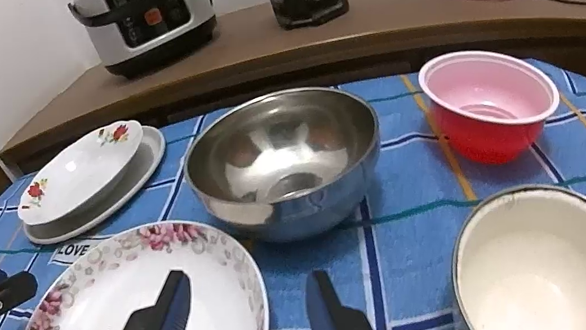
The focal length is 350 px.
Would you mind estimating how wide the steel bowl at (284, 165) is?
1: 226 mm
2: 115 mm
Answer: 2
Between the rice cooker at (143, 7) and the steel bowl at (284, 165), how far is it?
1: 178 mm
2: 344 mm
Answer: 2
